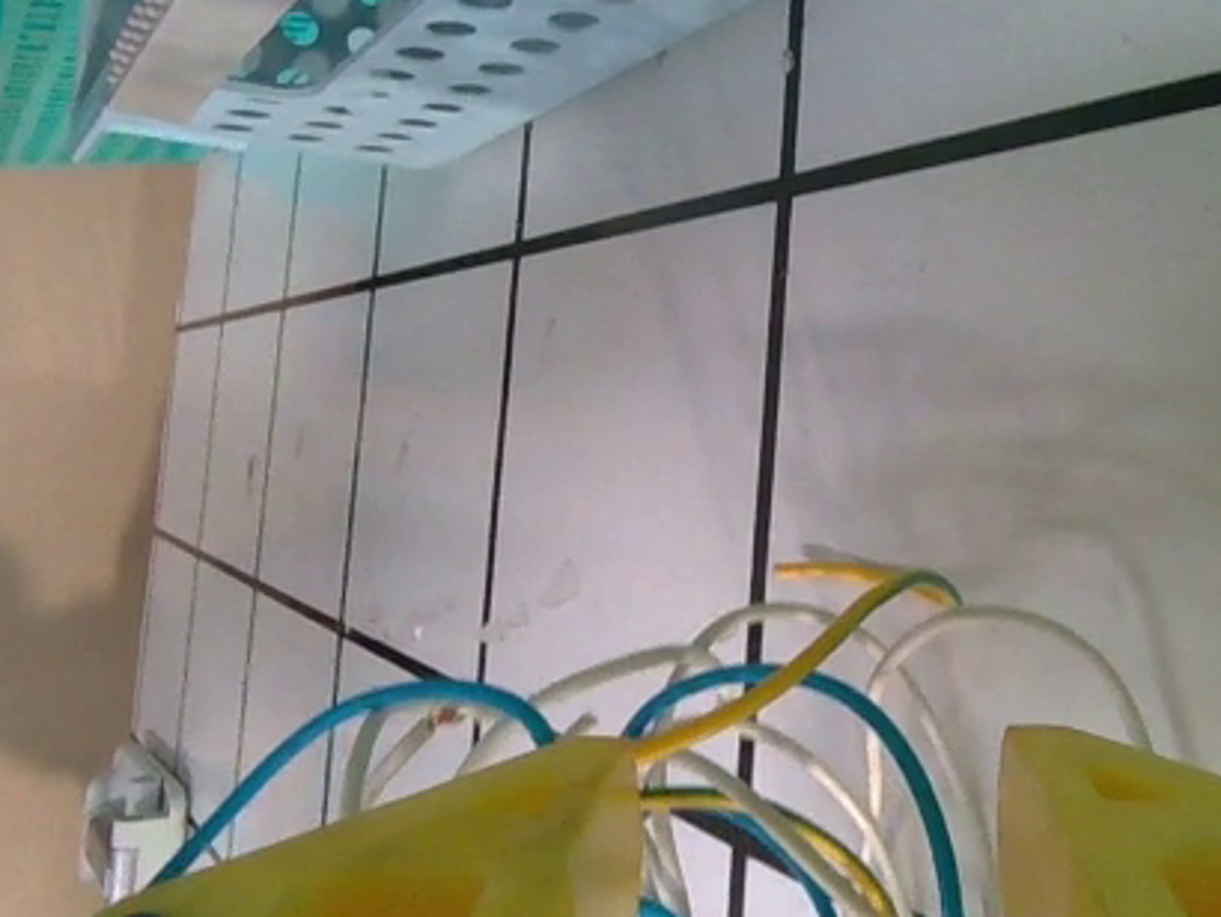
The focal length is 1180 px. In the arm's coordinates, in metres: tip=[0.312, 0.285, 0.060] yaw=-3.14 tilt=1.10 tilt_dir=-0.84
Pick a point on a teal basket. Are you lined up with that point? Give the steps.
Teal basket: pixel (10, 81)
Where the gripper would land if lowered vertically: (1177, 762)
Offset right in the image ≈ -0.322 m
Offset up in the image ≈ 0.188 m
Image right, in the arm's axes = (cos(yaw), sin(yaw)) = (cos(-3.14), sin(-3.14)) = (-1.000, -0.002)
Image up, in the arm's axes = (-sin(yaw), cos(yaw)) = (0.002, -1.000)
Move = offset right × image right + offset up × image up = -0.322 × (-1.000, -0.002) + 0.188 × (0.002, -1.000) = (0.322, -0.187) m
Goal = tip + move = (0.312, 0.285) + (0.322, -0.187) = (0.634, 0.098) m
Distance to move = √(0.322² + (-0.187)²) = 0.372 m
Lined up (within 0.02 m)? 0.372 ≥ 0.02, so no
